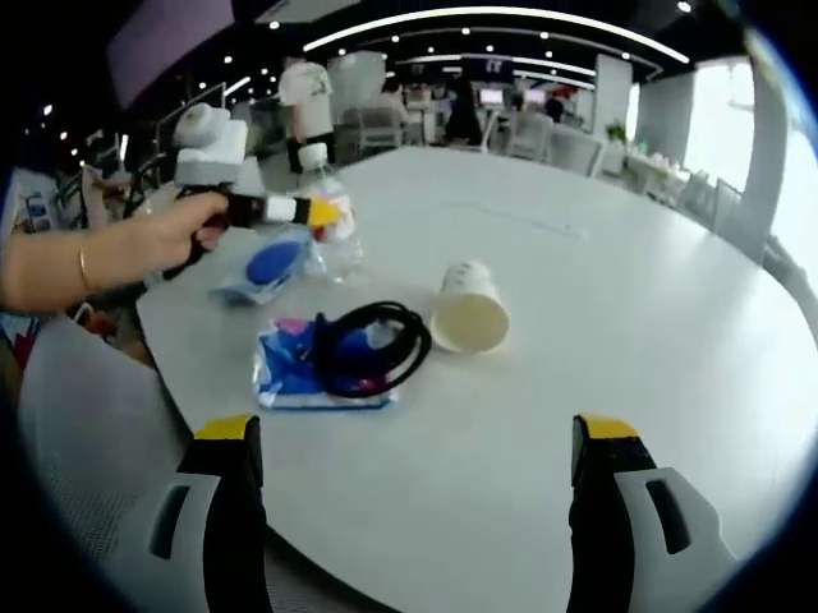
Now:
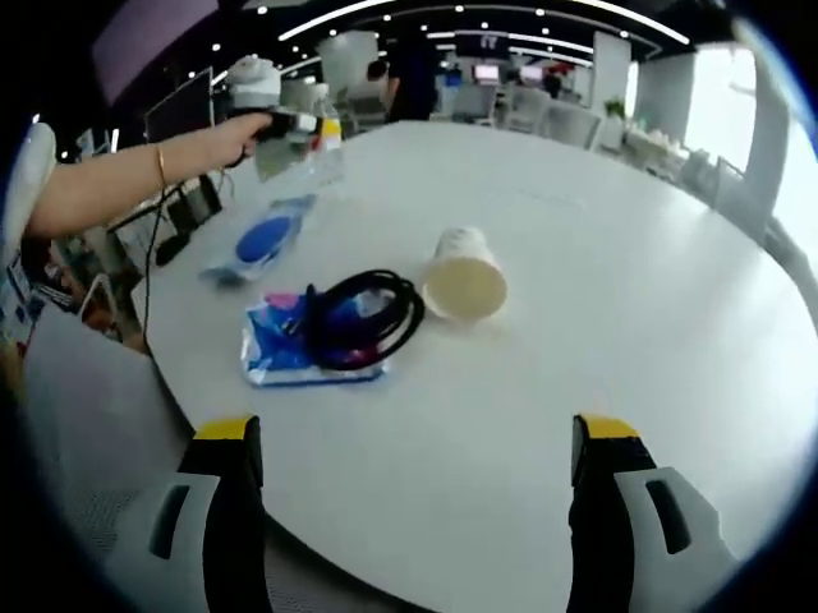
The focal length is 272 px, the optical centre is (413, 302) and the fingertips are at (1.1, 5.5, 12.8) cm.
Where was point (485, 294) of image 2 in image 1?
[488, 329]
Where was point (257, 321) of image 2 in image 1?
[268, 345]
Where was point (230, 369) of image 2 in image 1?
[241, 391]
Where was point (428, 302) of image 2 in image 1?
[435, 334]
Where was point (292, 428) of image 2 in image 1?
[300, 449]
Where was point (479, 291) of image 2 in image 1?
[483, 326]
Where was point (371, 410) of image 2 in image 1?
[379, 436]
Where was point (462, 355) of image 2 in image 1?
[467, 386]
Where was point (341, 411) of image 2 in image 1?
[350, 436]
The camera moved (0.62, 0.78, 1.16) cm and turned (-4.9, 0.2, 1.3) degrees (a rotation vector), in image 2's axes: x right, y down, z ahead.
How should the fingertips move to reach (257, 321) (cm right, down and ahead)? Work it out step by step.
Same point in image 1: (268, 345)
Lens distortion: too large to triangulate
Depth ≈ 21.6 cm
Right of the camera ≈ -14.1 cm
Down from the camera ≈ 1.7 cm
From the fingertips = (right, down, depth) − fingertips = (-14.1, 1.7, 21.6) − (1.1, 5.5, 12.8) = (-15.2, -3.8, 8.8) cm
Between the fingers? no
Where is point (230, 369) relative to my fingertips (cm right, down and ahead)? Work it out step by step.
Same point in image 1: (241, 391)
Lens distortion: too large to triangulate
Depth ≈ 21.6 cm
Right of the camera ≈ -17.9 cm
Down from the camera ≈ 6.6 cm
From the fingertips = (right, down, depth) − fingertips = (-17.9, 6.6, 21.6) − (1.1, 5.5, 12.8) = (-19.0, 1.1, 8.8) cm
Between the fingers? no
